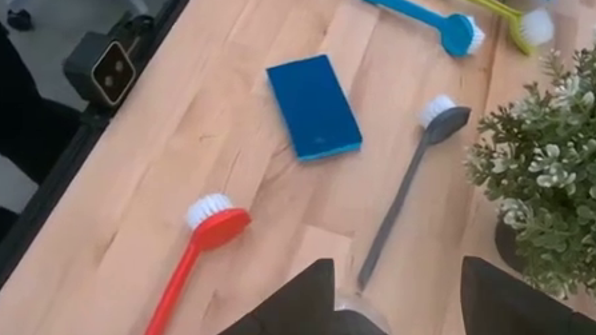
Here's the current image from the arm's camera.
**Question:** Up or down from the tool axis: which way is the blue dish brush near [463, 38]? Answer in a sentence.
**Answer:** It's up.

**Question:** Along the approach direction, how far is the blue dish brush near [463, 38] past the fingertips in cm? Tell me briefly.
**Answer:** Looks like 38.9 cm.

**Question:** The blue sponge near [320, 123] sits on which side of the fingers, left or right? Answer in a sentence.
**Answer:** I'm going with left.

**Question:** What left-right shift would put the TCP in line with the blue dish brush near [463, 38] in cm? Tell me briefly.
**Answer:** About 9.7 cm right.

